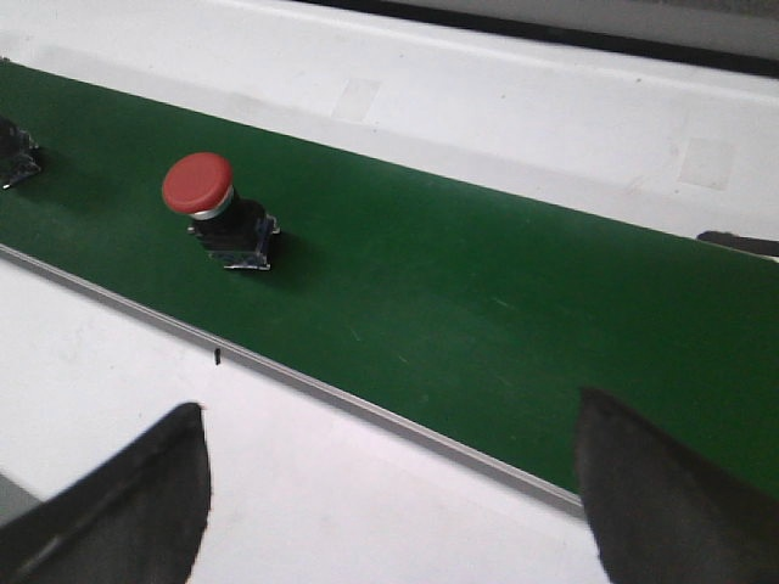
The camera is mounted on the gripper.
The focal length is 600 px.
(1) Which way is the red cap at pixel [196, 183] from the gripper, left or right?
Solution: The red cap at pixel [196, 183] is positioned to the gripper's left.
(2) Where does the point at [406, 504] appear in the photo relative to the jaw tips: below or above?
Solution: In the photo, the point at [406, 504] is below the jaw tips.
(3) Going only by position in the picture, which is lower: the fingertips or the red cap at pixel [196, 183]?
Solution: In the picture, the fingertips appear lower than the red cap at pixel [196, 183].
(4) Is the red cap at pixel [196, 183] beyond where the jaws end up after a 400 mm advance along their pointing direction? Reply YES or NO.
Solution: NO
